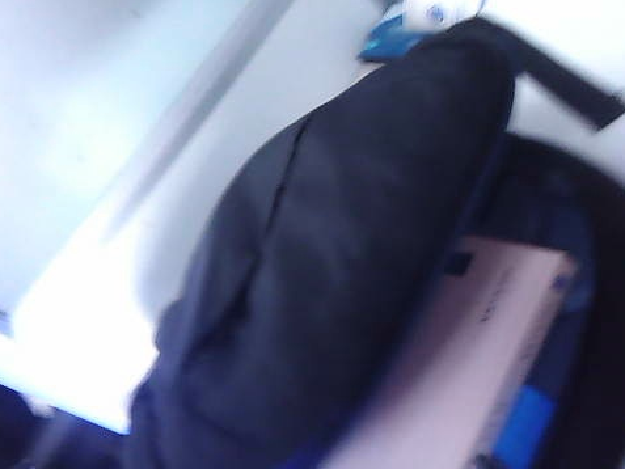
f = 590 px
[request] When you look at this photo, can you tell me which of the two, the point at (482, 246) or the point at (22, 164), is positioned farther away from the camera that took it?
[reply] The point at (22, 164).
[request] How far is the point at (319, 250) from me, looking through this camera? No need to be exact.
[reply] Around 30 cm.
[request] hey which is further back, the point at (463, 275) or the point at (3, 177)
[reply] The point at (3, 177).
[request] Tell me the distance from the camera to the point at (127, 164). No need to be exact.
[reply] Around 67 cm.
